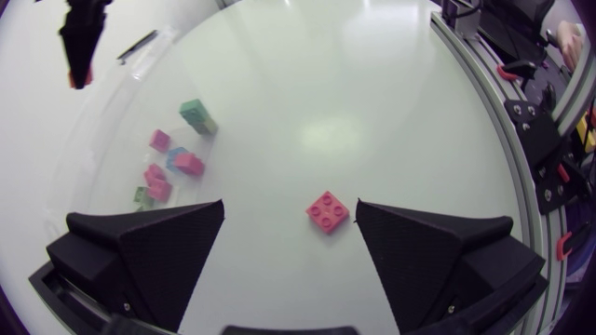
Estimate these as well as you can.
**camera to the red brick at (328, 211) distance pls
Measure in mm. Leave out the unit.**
199

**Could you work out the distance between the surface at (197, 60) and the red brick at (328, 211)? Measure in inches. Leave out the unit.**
20.6

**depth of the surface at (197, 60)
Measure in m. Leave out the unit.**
0.504

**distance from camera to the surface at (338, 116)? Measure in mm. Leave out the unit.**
276

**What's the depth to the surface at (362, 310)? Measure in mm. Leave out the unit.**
153

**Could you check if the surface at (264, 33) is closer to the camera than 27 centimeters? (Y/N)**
N

